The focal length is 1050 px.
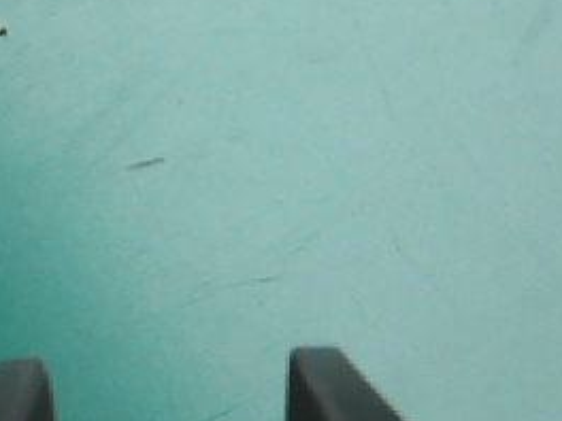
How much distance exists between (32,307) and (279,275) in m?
0.058

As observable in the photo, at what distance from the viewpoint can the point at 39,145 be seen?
0.257 meters

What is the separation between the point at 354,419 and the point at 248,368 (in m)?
0.136

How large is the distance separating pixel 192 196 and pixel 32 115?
1.86 inches

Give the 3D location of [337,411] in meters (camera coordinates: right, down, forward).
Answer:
(0.005, 0.019, 0.101)

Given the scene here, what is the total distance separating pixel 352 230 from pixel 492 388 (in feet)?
0.147

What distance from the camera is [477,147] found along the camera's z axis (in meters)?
0.250

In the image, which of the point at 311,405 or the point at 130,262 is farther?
the point at 130,262

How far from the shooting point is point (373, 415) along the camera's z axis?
10.1cm

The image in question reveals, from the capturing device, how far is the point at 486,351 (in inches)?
9.19

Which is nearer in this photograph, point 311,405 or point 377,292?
point 311,405

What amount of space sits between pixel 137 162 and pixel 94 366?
0.166 ft

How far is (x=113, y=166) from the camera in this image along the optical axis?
0.832 feet

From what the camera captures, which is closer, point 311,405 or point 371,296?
point 311,405

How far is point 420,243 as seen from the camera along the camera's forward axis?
0.797ft

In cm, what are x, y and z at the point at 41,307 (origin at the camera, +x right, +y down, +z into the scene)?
(-5.6, 2.3, 24.2)

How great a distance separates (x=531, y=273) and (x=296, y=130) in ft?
0.202

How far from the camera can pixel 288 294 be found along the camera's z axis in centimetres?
24.0

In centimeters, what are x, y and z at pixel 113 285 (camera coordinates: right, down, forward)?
(-3.9, 1.8, 24.3)

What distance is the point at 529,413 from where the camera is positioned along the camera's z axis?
22.9 centimetres

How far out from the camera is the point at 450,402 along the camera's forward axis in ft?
0.754
